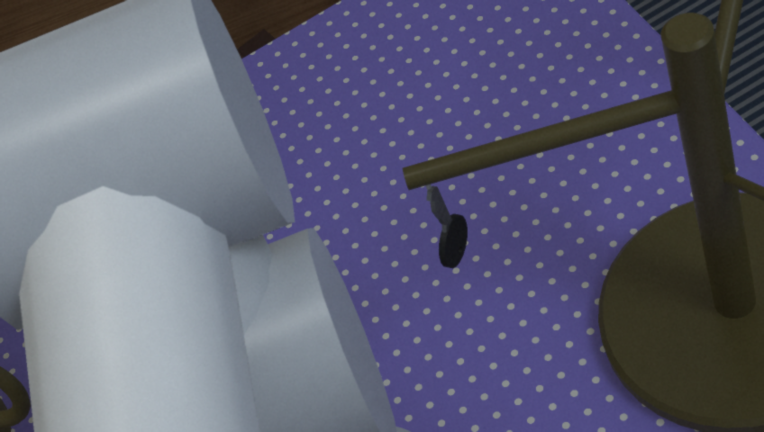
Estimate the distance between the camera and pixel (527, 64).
918 mm

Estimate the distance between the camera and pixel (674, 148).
849 mm

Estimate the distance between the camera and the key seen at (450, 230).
678 mm

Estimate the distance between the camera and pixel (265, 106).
961 mm

